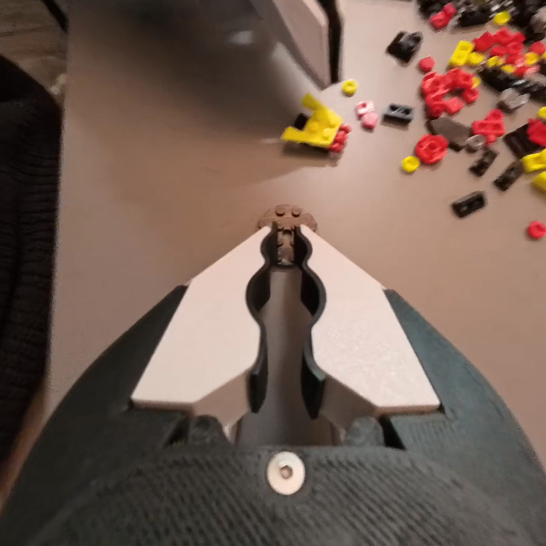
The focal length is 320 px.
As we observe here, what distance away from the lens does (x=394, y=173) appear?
164 millimetres

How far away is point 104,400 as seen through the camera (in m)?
0.067

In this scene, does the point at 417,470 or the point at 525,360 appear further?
the point at 525,360

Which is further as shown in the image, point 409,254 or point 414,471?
point 409,254

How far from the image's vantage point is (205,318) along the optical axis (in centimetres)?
8.5

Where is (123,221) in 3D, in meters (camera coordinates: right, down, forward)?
(-0.076, -0.027, 0.163)

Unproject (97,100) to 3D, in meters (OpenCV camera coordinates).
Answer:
(-0.100, -0.099, 0.180)

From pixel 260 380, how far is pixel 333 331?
0.022 metres

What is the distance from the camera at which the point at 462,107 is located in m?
0.167

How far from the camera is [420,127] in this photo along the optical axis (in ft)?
0.556

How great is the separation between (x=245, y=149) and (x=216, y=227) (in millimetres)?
47

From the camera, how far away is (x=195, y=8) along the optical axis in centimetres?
19.2

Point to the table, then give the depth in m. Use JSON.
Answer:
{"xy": [481, 326], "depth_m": 0.146}

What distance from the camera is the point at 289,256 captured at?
15.5 centimetres

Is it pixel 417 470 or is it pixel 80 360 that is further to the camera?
pixel 80 360

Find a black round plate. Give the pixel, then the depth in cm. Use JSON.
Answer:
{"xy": [286, 216], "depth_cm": 15.9}

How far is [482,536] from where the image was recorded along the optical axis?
44mm

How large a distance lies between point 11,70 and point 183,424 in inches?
10.06

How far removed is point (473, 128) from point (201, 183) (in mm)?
151
